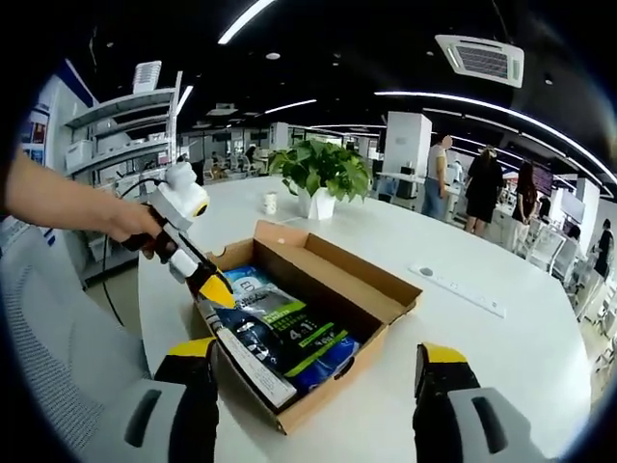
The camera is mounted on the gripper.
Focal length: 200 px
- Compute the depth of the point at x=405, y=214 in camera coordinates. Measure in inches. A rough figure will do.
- 37 inches
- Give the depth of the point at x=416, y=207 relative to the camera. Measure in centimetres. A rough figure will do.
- 312 centimetres
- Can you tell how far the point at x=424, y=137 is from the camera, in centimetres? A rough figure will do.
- 457 centimetres
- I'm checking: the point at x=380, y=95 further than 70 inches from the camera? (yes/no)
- Yes
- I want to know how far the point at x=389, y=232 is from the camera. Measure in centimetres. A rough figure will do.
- 70 centimetres
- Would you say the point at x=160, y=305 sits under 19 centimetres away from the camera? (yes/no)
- No
